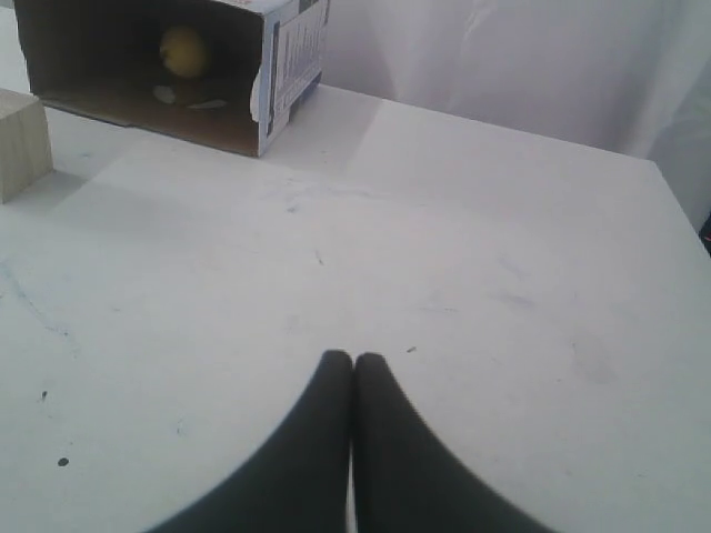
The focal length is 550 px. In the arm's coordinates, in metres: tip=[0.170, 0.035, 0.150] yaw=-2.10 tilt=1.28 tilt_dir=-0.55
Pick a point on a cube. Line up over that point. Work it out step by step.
Cube: at (21, 142)
Spot straight below the gripper: below the image
Gap right in the image ≈ -0.240 m
Gap up in the image ≈ 0.305 m
Image right, in the arm's axes = (cos(yaw), sin(yaw)) = (cos(-2.10), sin(-2.10)) = (-0.505, -0.863)
Image up, in the arm's axes = (-sin(yaw), cos(yaw)) = (0.863, -0.505)
Move = gap right * image right + gap up * image up = -0.240 * (-0.505, -0.863) + 0.305 * (0.863, -0.505) = (0.384, 0.053) m
Target = tip + move = (0.170, 0.035) + (0.384, 0.053) = (0.554, 0.088) m
Length of the move = sqrt(0.384^2 + 0.053^2) = 0.388 m
Lined up to begin with (within 0.02 m)? 0.388 >= 0.02, so no
